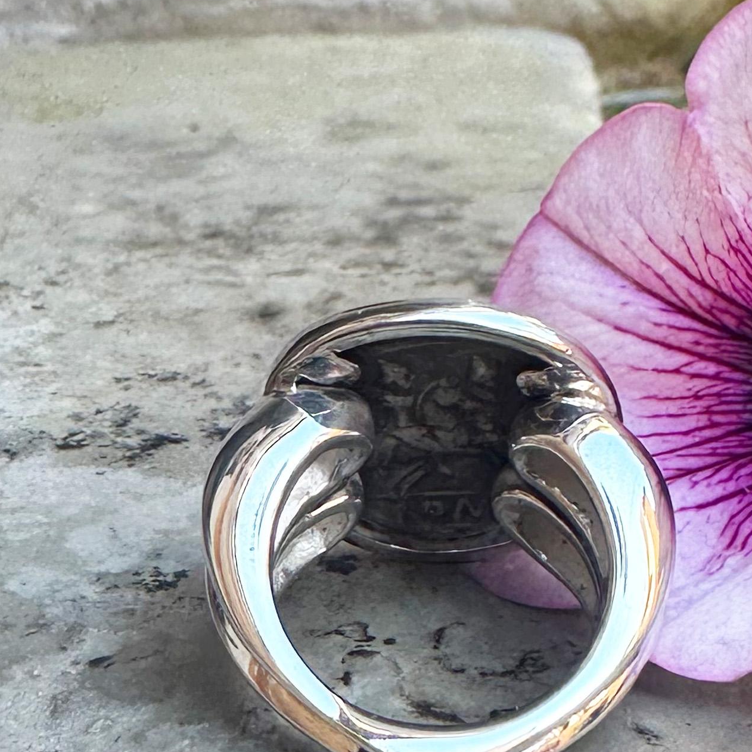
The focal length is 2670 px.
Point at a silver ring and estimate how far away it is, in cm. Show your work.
Pixel: (435, 494)
Edge pixels: (310, 330), (586, 730)
Apparent size = sqrt((586 - 310)**2 + (730 - 330)**2) = 486 px
Real size ~ 2.9 cm
Distance from the camera = focal length * real size / apparent size = 2670 * 2.9 / 486 = 15.9 cm
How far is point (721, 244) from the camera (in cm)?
16.7
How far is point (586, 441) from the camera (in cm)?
15.6
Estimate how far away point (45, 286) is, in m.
0.22
